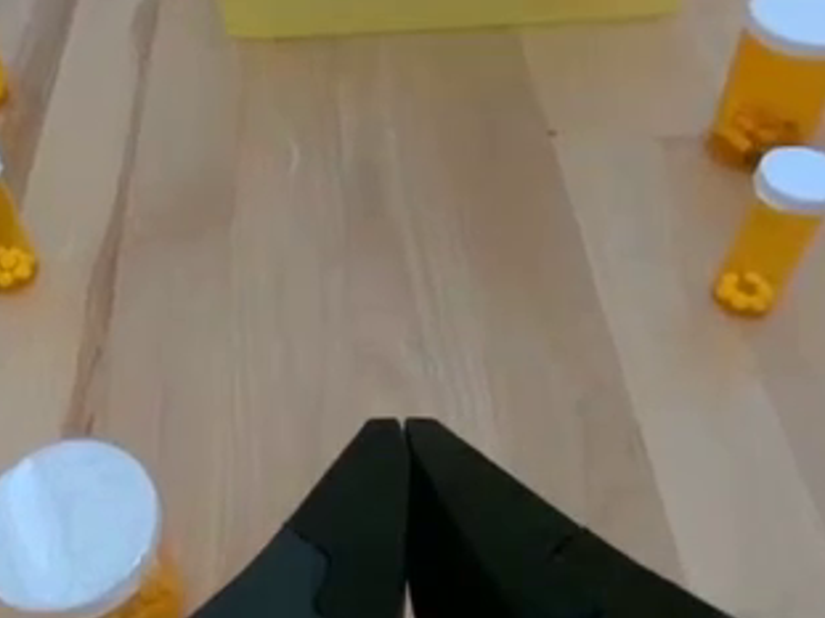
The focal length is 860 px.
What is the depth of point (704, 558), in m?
0.257
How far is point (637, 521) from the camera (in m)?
0.266
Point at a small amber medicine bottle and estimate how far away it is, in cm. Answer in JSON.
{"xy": [802, 176], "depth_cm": 27.2}
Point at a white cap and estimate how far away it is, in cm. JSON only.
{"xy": [72, 515], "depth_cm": 20.7}
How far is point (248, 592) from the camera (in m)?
0.064
